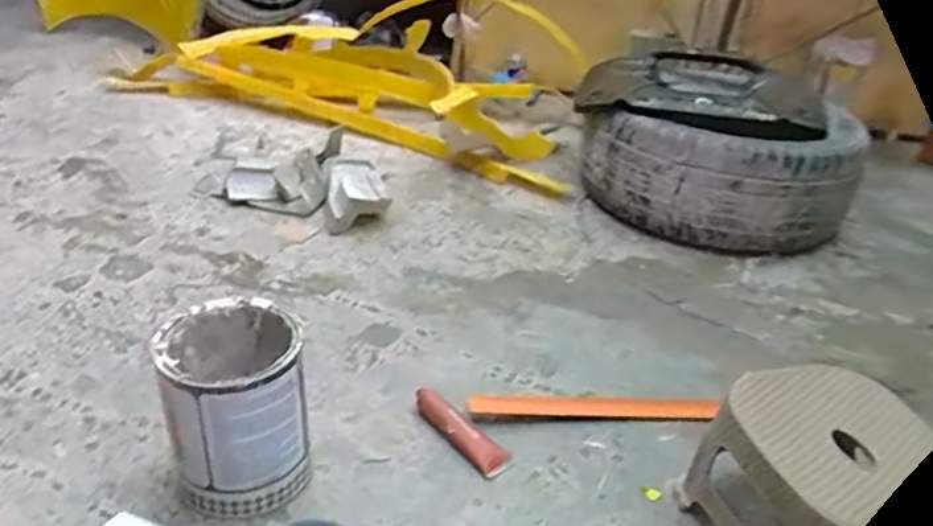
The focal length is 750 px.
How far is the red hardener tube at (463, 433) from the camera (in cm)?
103.5
